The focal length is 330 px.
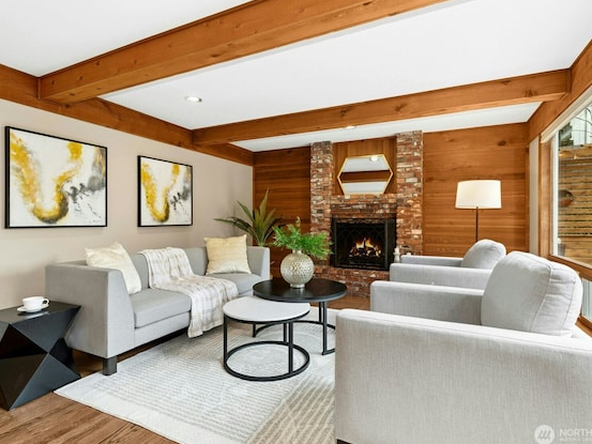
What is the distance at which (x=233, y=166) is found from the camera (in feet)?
18.3

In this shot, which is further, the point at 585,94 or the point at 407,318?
the point at 585,94

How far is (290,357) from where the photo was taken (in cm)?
226

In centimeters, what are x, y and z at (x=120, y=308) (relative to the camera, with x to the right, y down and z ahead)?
(-124, 61, 228)

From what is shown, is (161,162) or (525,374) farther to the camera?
(161,162)

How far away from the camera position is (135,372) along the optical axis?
91.2 inches

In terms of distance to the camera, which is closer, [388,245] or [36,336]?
[36,336]

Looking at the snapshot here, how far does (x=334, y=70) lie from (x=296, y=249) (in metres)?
1.55

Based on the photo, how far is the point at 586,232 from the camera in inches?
115

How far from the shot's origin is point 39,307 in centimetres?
218

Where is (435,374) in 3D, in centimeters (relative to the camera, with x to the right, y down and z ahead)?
(51, 57, 121)

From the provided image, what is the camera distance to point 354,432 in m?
1.35

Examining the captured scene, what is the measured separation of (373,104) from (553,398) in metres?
3.05

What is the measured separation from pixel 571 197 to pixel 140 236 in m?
4.62

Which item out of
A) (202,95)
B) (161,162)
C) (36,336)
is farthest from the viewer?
(161,162)

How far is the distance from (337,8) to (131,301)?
240 centimetres

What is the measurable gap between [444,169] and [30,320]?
4825 mm

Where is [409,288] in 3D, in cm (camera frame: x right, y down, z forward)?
(72, 42, 208)

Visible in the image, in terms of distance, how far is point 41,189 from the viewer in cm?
288

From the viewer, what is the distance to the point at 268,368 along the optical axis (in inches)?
94.1

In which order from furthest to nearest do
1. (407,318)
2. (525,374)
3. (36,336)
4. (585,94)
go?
(585,94) → (36,336) → (407,318) → (525,374)

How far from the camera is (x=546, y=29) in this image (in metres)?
2.19

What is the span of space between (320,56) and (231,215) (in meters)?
3.50
